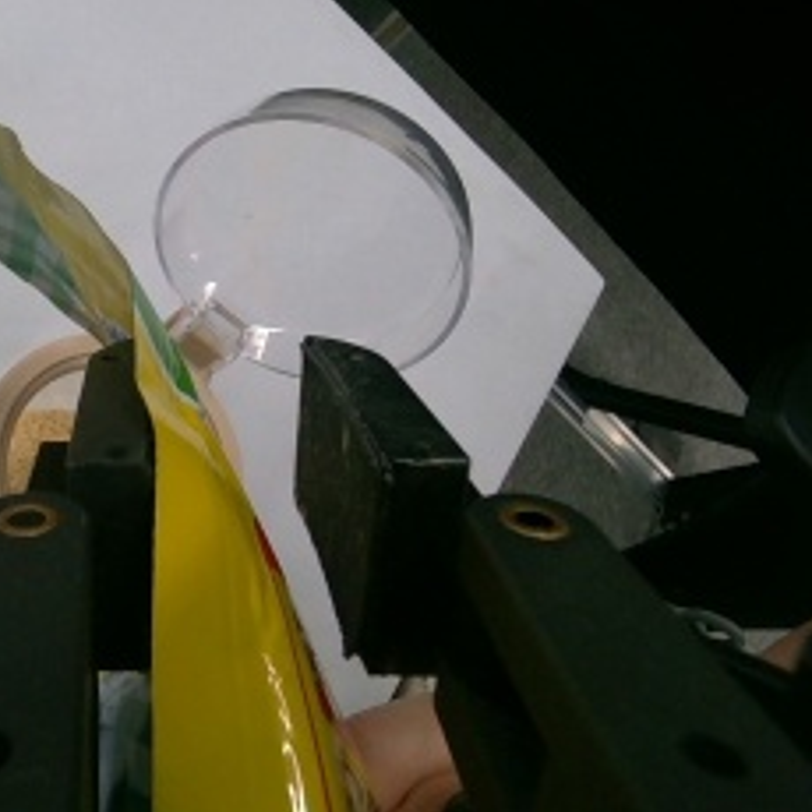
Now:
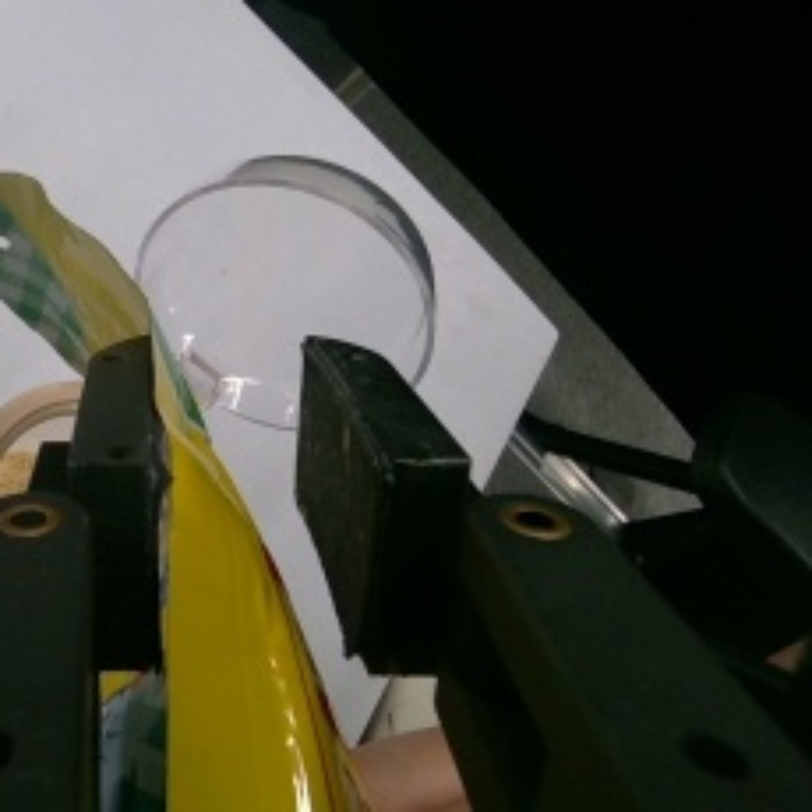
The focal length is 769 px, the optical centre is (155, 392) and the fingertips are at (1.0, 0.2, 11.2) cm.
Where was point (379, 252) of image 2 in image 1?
[413, 191]
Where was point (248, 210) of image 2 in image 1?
[274, 147]
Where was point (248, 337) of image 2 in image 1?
[274, 285]
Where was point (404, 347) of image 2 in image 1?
[437, 292]
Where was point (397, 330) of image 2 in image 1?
[430, 275]
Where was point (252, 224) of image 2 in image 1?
[278, 162]
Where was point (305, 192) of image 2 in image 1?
[335, 127]
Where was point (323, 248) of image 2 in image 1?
[353, 189]
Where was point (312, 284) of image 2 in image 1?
[342, 227]
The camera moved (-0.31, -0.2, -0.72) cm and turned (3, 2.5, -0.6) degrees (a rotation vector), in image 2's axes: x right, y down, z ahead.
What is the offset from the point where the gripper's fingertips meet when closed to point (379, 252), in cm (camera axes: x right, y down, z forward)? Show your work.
In image 1: (413, 191)
Lens distortion: small
Without the rotation = (413, 191) rotated by (-3, -2.5, 0.6) degrees = (375, 238)
Shift in y = 238 - 252 = -14 px
Pixels from centre = 238 - 392 = -154 px
Depth = (focal length · move down - pixels from centre · move ahead) / shift = (769 · (-0.2) - (-154) · (-0.72)) / (-14) = (-153.8 - 110.88) / (-14) = -264.68 / (-14) = 18.9 cm
Right of the camera = (x - centre x) · depth / focal length = (379 - 155) · 18.9 / 769 = 5.5 cm
Down from the camera = (y - centre y) · depth / focal length = (252 - 392) · 18.9 / 769 = -3.4 cm
Offset = (right, down, depth) - fingertips = (5.5, -3.4, 18.9) - (1.0, 0.2, 11.2) = (4.5, -3.6, 7.7) cm
Would closing now pinch that exact spot? no
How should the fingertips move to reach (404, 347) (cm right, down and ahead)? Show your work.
In image 1: (437, 292)
Lens distortion: small
Without the rotation = (437, 292) rotated by (-3, -2.5, 0.6) degrees = (399, 337)
Shift in y = 337 - 347 = -10 px
Pixels from centre = 337 - 392 = -55 px
Depth = (focal length · move down - pixels from centre · move ahead) / shift = (769 · (-0.2) - (-55) · (-0.72)) / (-10) = (-153.8 - 39.6) / (-10) = -193.4 / (-10) = 19.3 cm
Right of the camera = (x - centre x) · depth / focal length = (404 - 155) · 19.3 / 769 = 6.2 cm
Down from the camera = (y - centre y) · depth / focal length = (347 - 392) · 19.3 / 769 = -1.1 cm
Offset = (right, down, depth) - fingertips = (6.2, -1.1, 19.3) - (1.0, 0.2, 11.2) = (5.2, -1.3, 8.1) cm
Would closing now pinch that exact spot? no
